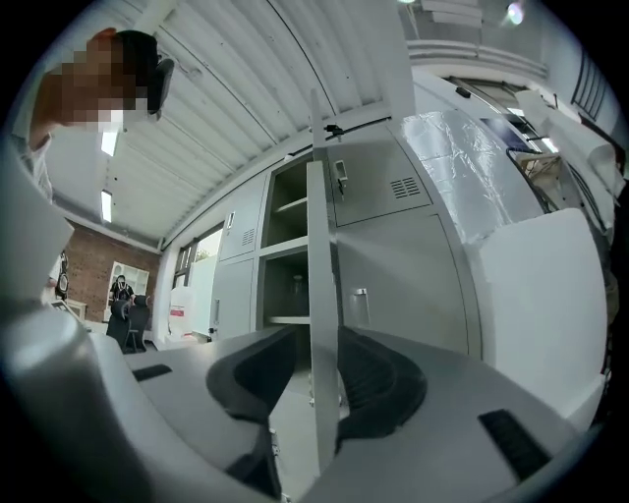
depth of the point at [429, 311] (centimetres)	24.7
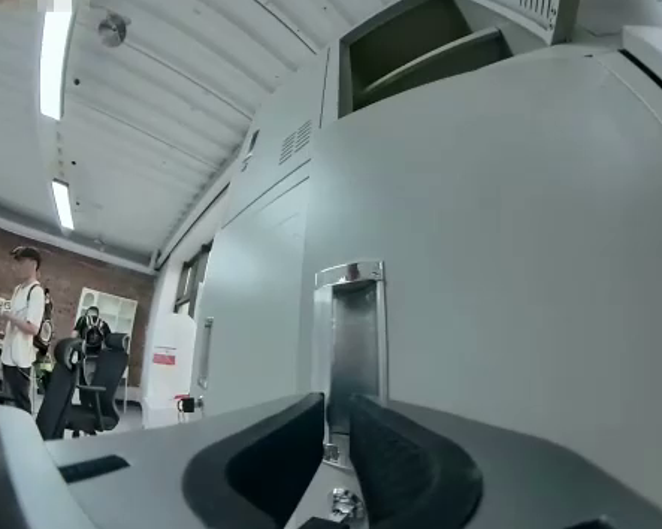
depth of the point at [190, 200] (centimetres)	258.3
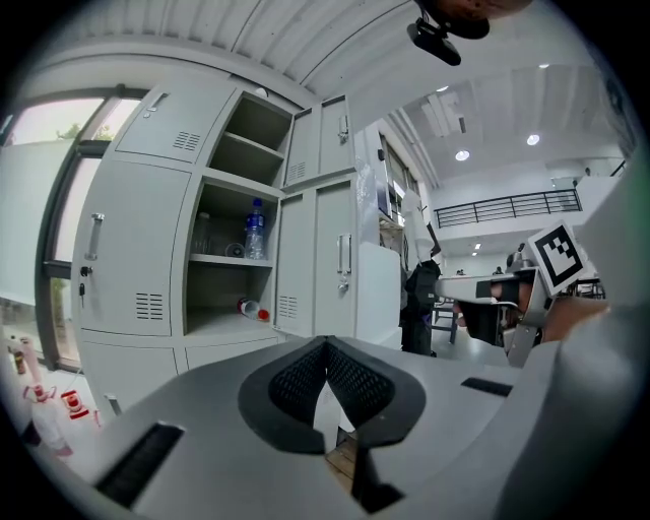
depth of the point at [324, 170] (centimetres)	42.7
